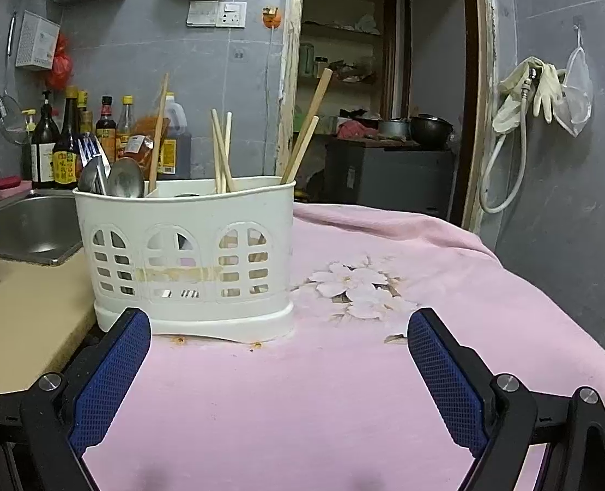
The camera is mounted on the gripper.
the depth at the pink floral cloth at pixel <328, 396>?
In this image, the depth of the pink floral cloth at pixel <328, 396> is roughly 8.4 inches.
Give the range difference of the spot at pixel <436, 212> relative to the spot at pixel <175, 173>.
The depth of the spot at pixel <436, 212> exceeds that of the spot at pixel <175, 173> by 27.4 inches.
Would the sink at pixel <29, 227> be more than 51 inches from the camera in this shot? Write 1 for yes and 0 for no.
0
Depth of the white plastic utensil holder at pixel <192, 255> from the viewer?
Looking through the camera, the white plastic utensil holder at pixel <192, 255> is about 9.2 inches away.
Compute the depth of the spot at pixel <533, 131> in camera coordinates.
The spot at pixel <533, 131> sits 35.3 inches from the camera.
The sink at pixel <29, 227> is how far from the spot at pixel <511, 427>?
The straight-line distance between the spot at pixel <511, 427> and the sink at pixel <29, 227> is 34.7 inches.
